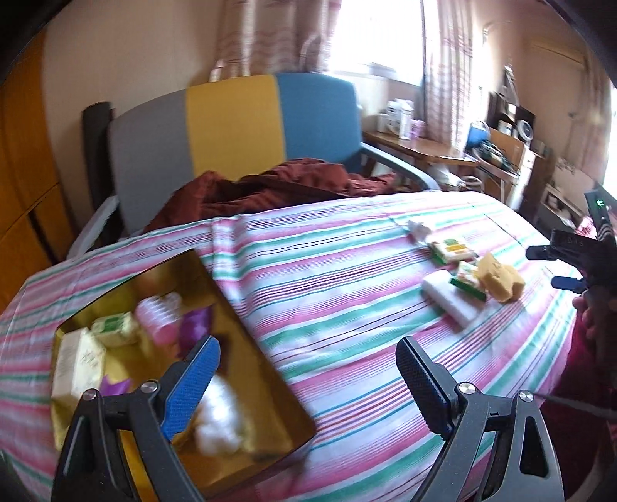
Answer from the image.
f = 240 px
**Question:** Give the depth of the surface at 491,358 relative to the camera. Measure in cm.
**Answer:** It's 21.9 cm away.

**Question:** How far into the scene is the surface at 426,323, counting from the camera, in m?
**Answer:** Estimated at 0.273 m.

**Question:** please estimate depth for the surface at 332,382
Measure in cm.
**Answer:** Around 21.9 cm.

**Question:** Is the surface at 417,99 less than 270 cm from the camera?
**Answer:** Yes.

